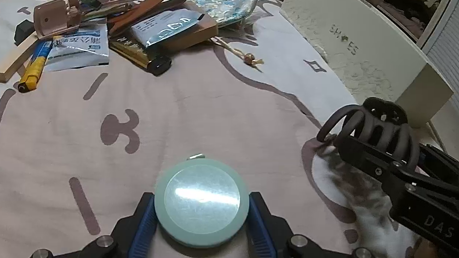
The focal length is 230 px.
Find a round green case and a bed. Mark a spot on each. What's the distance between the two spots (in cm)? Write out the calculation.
Round green case: at (201, 207), depth: about 10.8 cm
Bed: at (18, 153), depth: about 11.7 cm
Gap across the image: about 12.6 cm
Depth gap = 11.7 - 10.8 = 0.9 cm
Distance = sqrt(gap across the image^2 + depth gap^2) = sqrt(12.6^2 + 0.9^2) = 12.6 cm
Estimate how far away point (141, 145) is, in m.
0.14
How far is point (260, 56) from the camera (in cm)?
24.2
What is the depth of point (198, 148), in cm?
15.0
